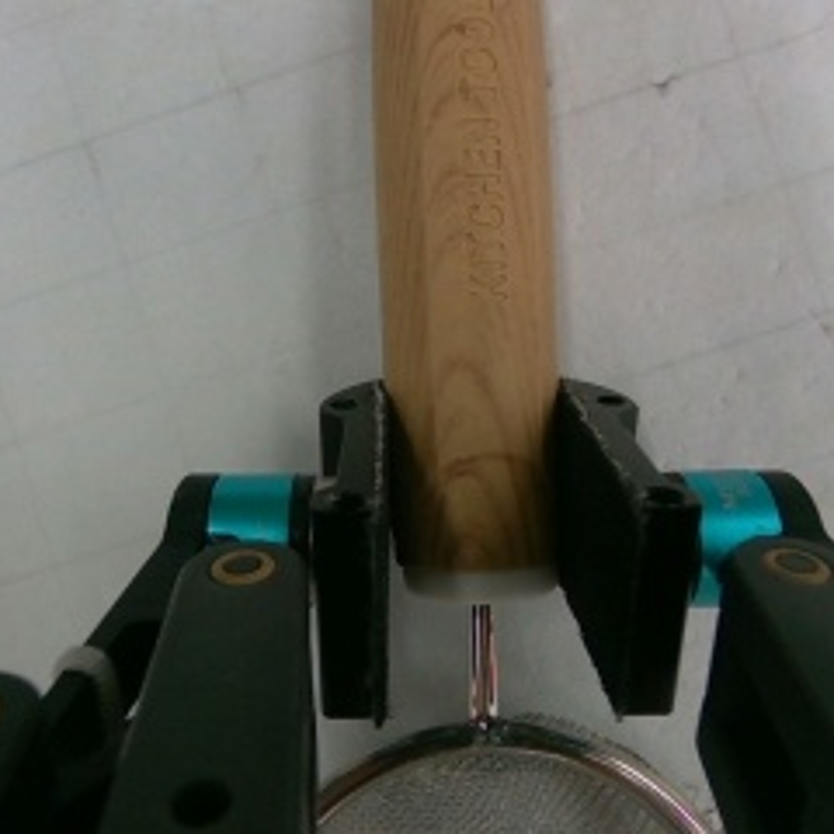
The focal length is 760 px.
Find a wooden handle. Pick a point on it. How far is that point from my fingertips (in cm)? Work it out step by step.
Where the fingertips would meet: pixel (451, 460), depth ≈ 11.2 cm
Wooden handle: pixel (456, 46), depth ≈ 8.4 cm
Forward = object depth − fingertip depth = 8.4 − 11.2 = -2.8 cm
Right of the fingertips ≈ -0.2 cm
Down from the fingertips ≈ -4.8 cm
Total distance = √(forward² + right² + down²) = √((-2.8)² + (-0.2)² + (-4.8)²) = 5.6 cm
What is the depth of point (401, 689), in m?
0.103
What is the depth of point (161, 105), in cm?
11.1
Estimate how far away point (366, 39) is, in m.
0.110
